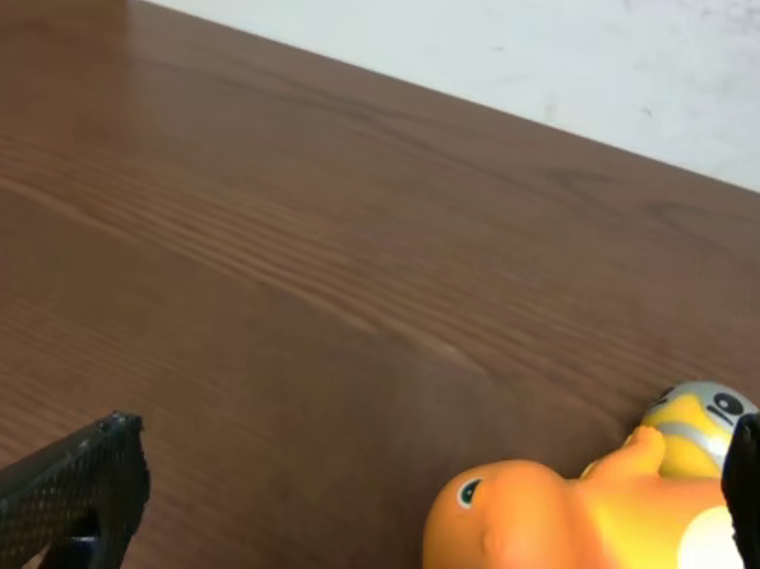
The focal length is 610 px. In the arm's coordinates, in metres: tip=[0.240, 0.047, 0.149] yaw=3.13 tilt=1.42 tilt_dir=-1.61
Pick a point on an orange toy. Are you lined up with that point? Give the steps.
Orange toy: at (521, 519)
Spot straight below the gripper: below the image
Error right in the image ≈ 0.052 m
Error up in the image ≈ 0.050 m
Image right, in the arm's axes = (cos(yaw), sin(yaw)) = (cos(3.13), sin(3.13)) = (-1.000, 0.012)
Image up, in the arm's axes = (-sin(yaw), cos(yaw)) = (-0.012, -1.000)
Move = error right * image right + error up * image up = 0.052 * (-1.000, 0.012) + 0.050 * (-0.012, -1.000) = (-0.053, -0.049) m
New position = tip + move = (0.240, 0.047) + (-0.053, -0.049) = (0.187, -0.002) m
Length of the move = sqrt((-0.053)^2 + (-0.049)^2) = 0.072 m
Lined up (within 0.02 m)? 0.072 >= 0.02, so no
